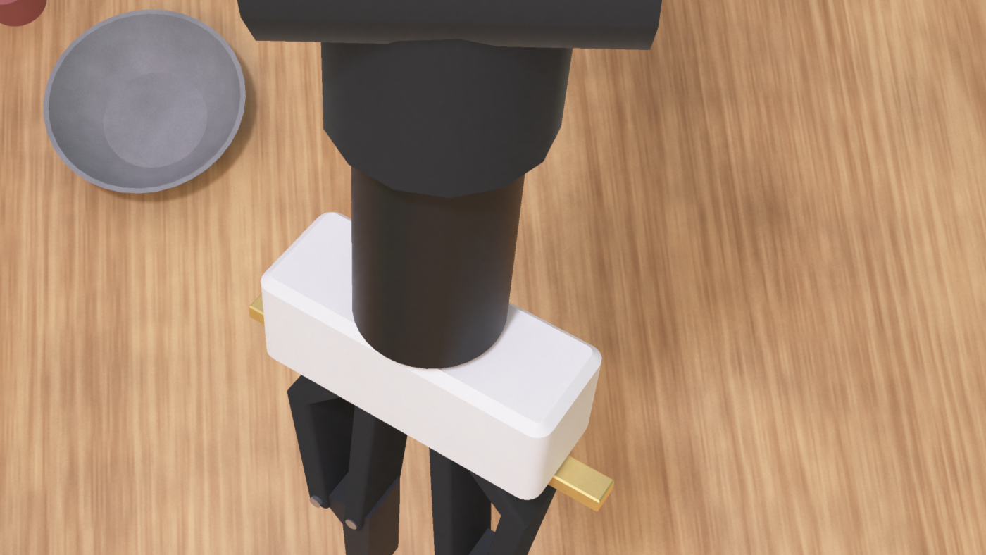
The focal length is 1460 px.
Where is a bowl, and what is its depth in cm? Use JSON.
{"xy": [144, 101], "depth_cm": 87.7}
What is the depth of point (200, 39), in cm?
86.8
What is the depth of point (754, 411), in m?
0.82
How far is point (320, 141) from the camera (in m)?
0.87
